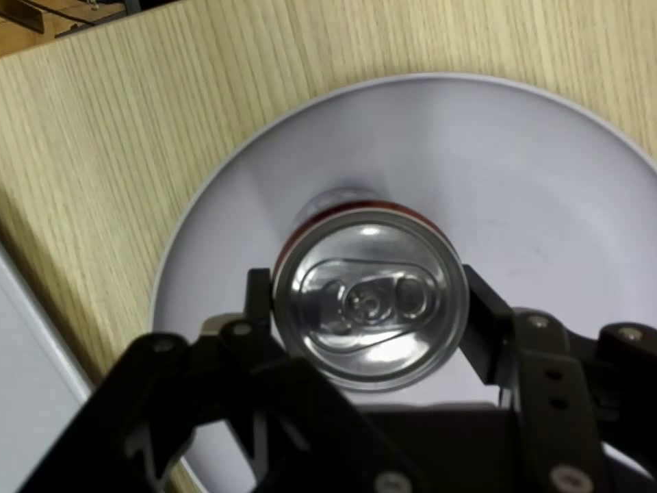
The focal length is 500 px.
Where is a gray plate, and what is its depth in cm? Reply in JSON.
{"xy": [554, 204], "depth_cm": 23.1}
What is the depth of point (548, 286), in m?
0.239
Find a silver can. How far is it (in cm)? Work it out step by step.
Position in the image: (371, 298)
Edges: (281, 251), (460, 339)
Size in the image = sqrt((460 - 281)^2 + (339 - 251)^2) = 199 px
Physical size ≈ 5.8 cm
Distance = focal length * physical size / size in the image = 500 * 5.8 / 199 = 14.6 cm
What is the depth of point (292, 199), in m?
0.243
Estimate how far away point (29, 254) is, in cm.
26.7
